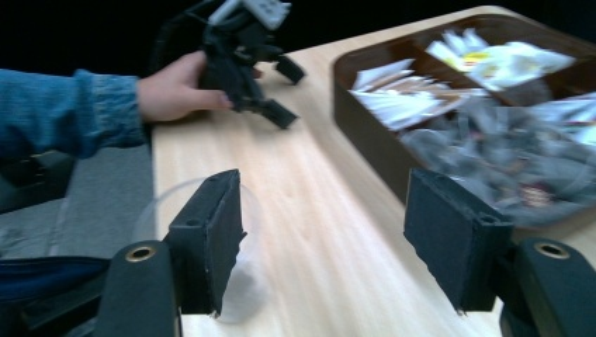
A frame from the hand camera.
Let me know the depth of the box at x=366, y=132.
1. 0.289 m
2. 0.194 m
1.

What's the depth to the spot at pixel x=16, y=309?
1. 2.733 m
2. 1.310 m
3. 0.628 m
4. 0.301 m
4.

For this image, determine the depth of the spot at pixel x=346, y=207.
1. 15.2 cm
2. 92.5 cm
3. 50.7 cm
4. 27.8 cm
4.

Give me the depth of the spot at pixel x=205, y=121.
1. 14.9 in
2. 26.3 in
1.

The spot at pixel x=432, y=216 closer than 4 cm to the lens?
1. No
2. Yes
1.

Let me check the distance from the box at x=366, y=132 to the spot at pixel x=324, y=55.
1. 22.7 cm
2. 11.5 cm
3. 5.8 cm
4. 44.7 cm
1.

